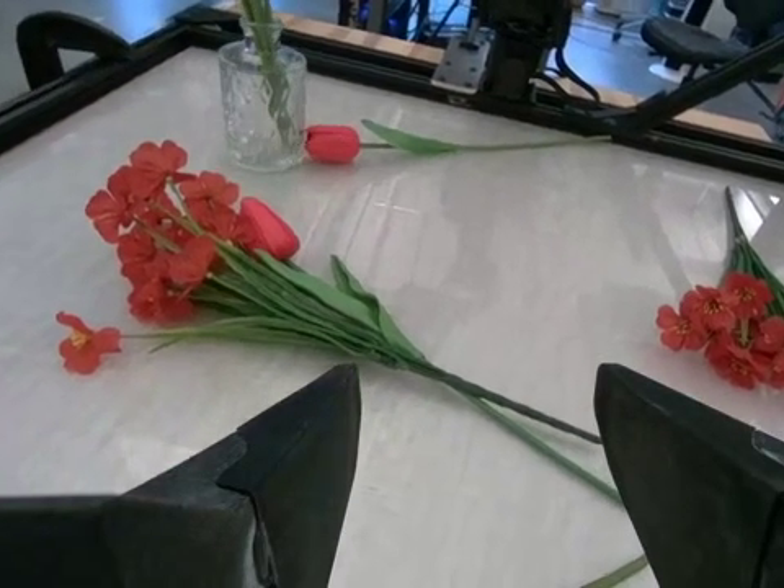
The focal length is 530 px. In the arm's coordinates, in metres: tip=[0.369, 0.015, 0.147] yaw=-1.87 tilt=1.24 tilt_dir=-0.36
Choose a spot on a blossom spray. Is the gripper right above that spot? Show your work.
Blossom spray: pixel (170, 221)
Spot straight below the gripper: below the image
Offset right in the image ≈ -0.140 m
Offset up in the image ≈ 0.181 m
Image right, in the arm's axes = (cos(yaw), sin(yaw)) = (cos(-1.87), sin(-1.87)) = (-0.295, -0.956)
Image up, in the arm's axes = (-sin(yaw), cos(yaw)) = (0.956, -0.295)
Move = offset right · image right + offset up · image up = -0.140 · (-0.295, -0.956) + 0.181 · (0.956, -0.295) = (0.214, 0.080) m
Target = tip + move = (0.369, 0.015) + (0.214, 0.080) = (0.583, 0.095) m
Length of the move = √(0.214² + 0.080²) = 0.228 m
Lined up (within 0.02 m)? 0.228 ≥ 0.02, so no
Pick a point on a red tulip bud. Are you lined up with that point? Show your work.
Red tulip bud: pixel (265, 229)
Spot straight below the gripper: below the image
Offset right in the image ≈ -0.093 m
Offset up in the image ≈ 0.199 m
Image right, in the arm's axes = (cos(yaw), sin(yaw)) = (cos(-1.87), sin(-1.87)) = (-0.295, -0.956)
Image up, in the arm's axes = (-sin(yaw), cos(yaw)) = (0.956, -0.295)
Move = offset right · image right + offset up · image up = -0.093 · (-0.295, -0.956) + 0.199 · (0.956, -0.295) = (0.218, 0.030) m
Target = tip + move = (0.369, 0.015) + (0.218, 0.030) = (0.587, 0.045) m
Length of the move = √(0.218² + 0.030²) = 0.220 m
Lined up (within 0.02 m)? 0.220 ≥ 0.02, so no
